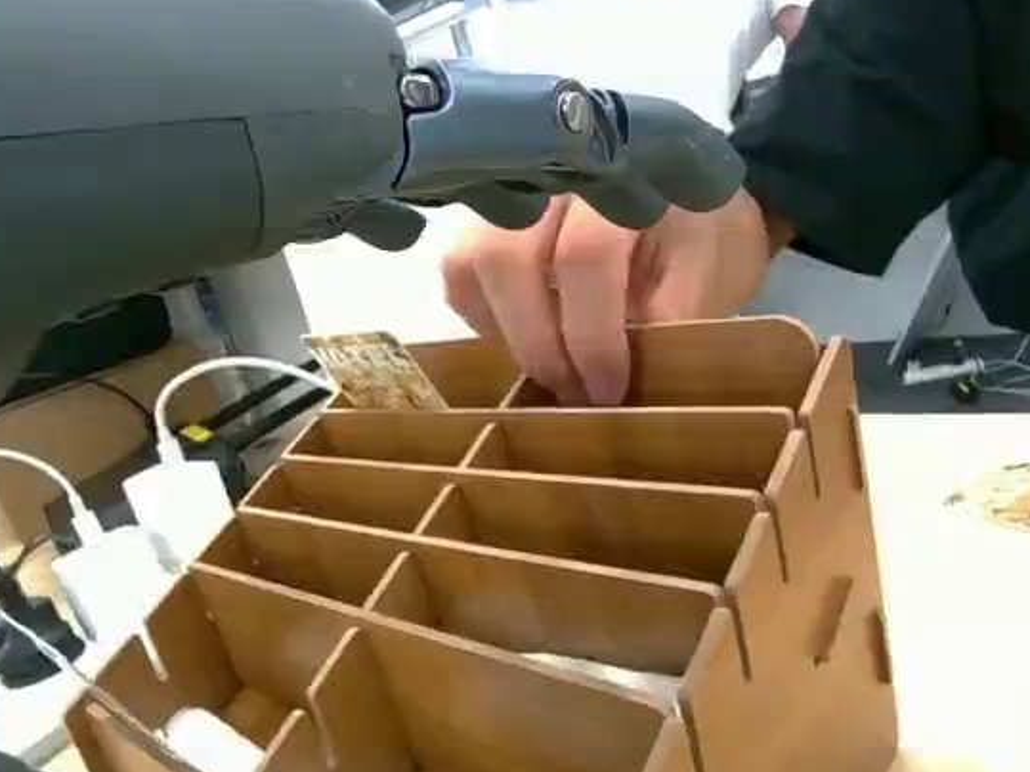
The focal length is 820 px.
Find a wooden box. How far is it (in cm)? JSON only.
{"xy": [637, 536], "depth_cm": 22.0}
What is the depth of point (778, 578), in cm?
18.8
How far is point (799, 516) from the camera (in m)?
0.195
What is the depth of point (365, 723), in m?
0.236
